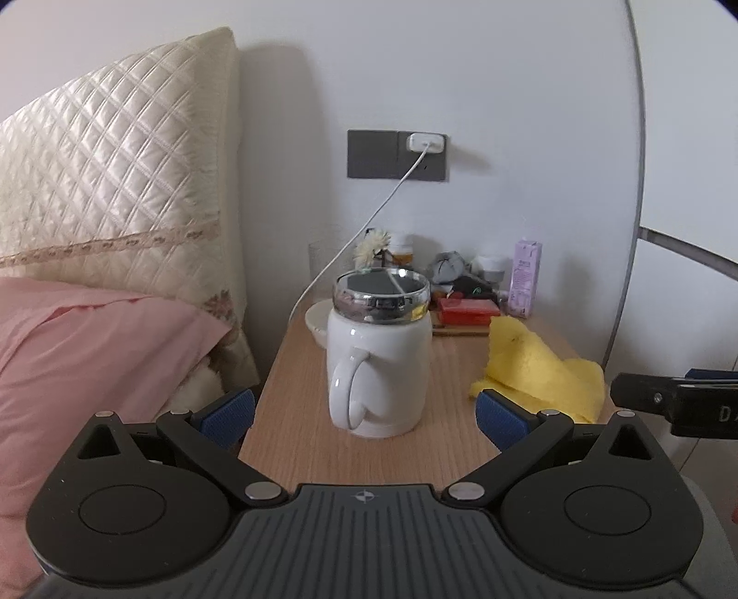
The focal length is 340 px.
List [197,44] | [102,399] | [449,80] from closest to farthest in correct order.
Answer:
[102,399] → [197,44] → [449,80]

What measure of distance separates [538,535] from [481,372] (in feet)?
1.14

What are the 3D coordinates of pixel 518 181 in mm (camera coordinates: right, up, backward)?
(279, 237, -566)

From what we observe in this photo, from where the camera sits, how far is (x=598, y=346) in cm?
70.5

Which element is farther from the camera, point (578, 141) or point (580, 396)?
point (578, 141)

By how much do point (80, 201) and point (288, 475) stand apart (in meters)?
0.55

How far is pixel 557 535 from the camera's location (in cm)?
4.3

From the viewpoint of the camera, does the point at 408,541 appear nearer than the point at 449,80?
Yes

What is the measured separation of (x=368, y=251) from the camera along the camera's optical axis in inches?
19.33

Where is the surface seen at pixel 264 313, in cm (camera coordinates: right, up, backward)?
(-19.6, -0.8, -63.8)

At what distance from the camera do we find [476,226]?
0.60 meters

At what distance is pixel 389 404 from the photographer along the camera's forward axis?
0.26 m

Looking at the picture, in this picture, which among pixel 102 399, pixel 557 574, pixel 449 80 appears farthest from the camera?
pixel 449 80

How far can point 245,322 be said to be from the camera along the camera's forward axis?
0.64 metres

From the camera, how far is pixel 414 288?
0.26 m

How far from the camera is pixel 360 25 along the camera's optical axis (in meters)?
0.45

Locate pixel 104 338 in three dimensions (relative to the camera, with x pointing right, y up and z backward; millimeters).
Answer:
(-268, -30, -277)

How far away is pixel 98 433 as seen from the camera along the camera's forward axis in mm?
70

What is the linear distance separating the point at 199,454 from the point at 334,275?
45.7cm

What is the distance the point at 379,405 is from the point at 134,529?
22.8 centimetres

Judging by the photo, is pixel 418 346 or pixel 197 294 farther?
pixel 197 294

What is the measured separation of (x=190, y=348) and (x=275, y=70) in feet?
1.56

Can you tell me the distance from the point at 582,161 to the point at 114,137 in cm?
84.1
